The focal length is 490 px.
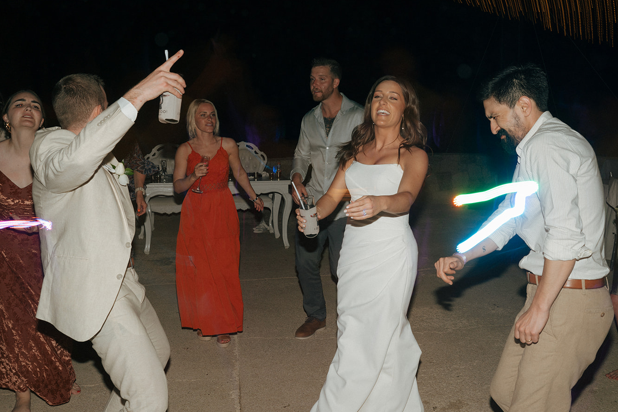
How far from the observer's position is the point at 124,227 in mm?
2089

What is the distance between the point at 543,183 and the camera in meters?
1.82

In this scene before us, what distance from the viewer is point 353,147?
2.99m

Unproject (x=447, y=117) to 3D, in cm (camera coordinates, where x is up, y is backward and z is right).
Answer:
(335, -1815, 523)

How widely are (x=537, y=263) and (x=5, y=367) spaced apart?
3.11 m

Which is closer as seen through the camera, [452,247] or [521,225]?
[521,225]

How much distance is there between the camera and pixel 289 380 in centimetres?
338

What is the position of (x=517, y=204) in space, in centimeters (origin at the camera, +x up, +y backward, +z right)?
(1, -203, 88)

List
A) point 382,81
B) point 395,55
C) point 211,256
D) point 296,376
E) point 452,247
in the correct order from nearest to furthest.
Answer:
point 382,81 → point 296,376 → point 211,256 → point 452,247 → point 395,55

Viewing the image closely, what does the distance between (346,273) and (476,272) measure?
3490mm

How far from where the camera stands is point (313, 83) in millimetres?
4130

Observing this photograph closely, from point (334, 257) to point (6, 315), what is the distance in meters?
2.32

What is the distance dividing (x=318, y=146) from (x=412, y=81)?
15566 mm

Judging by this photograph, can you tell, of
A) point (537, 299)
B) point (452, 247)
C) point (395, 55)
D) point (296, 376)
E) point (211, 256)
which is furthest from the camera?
point (395, 55)

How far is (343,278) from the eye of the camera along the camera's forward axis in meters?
2.71

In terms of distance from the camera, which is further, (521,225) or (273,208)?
(273,208)

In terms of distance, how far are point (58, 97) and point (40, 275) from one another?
4.79ft

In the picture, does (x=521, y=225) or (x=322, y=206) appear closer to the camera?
(x=521, y=225)

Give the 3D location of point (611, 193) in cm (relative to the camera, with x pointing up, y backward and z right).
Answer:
(10, -391, 248)

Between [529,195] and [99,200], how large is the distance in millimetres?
1769

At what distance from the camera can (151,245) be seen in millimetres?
7288

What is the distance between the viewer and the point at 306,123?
431 cm

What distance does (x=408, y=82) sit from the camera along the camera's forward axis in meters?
2.84
